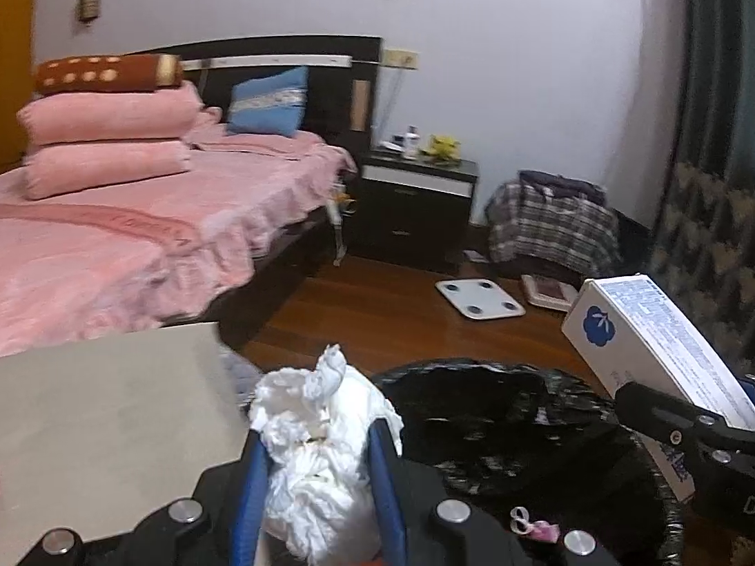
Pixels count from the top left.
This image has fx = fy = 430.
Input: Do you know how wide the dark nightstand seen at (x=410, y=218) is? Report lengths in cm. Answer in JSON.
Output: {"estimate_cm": 49.1}
